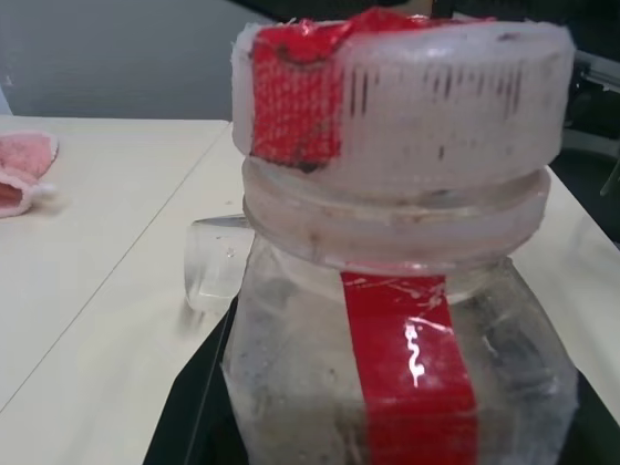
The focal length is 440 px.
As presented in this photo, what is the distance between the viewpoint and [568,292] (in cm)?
31.0

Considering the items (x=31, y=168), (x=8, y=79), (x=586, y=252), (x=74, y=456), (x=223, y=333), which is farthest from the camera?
(x=8, y=79)

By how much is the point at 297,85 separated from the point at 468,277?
3.7 cm

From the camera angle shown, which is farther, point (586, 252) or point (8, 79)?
point (8, 79)

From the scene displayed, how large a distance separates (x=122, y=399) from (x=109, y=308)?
0.284 feet

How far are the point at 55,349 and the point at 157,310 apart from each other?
0.215 ft

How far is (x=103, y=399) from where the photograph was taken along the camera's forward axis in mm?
249

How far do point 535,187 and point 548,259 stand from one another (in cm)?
32.4

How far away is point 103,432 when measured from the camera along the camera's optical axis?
0.759ft

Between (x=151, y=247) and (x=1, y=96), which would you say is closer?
(x=151, y=247)

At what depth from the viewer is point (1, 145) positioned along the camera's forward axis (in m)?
0.477

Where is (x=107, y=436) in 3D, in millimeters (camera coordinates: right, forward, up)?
(-105, 229, -107)

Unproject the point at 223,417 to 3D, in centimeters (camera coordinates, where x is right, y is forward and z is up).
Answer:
(-1.2, 6.0, -2.6)

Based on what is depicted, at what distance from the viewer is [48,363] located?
10.81 inches

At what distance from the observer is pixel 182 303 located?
31.3cm

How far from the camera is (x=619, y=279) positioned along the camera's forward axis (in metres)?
0.320

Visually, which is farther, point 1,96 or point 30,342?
point 1,96

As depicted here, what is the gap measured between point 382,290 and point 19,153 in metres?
0.609

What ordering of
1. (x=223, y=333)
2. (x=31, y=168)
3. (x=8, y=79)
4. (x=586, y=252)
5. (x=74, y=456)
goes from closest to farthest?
(x=223, y=333) → (x=74, y=456) → (x=586, y=252) → (x=31, y=168) → (x=8, y=79)

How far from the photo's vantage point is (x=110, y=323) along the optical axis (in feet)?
0.992

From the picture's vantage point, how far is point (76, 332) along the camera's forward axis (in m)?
0.296

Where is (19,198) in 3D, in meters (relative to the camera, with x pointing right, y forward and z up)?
(-0.289, 0.446, 0.034)

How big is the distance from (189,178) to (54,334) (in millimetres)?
237
